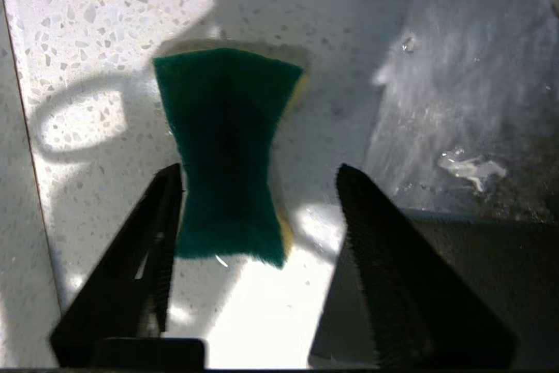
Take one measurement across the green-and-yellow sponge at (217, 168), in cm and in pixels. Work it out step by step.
Physical size ≈ 9.2 cm
Edge pixels: (209, 257), (229, 48)
Apparent size = √((229 - 209)² + (257 - 48)²) = 210 px
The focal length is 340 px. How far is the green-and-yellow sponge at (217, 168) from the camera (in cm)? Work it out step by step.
Distance = focal length × physical size / apparent size = 340 × 9.2 / 210 = 14.9 cm
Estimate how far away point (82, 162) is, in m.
0.161
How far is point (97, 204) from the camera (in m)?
0.171
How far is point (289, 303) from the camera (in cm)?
19.1
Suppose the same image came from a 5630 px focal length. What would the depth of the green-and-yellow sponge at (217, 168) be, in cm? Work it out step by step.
Distance = focal length × physical size / apparent size = 5630 × 9.2 / 210 = 246.6 cm
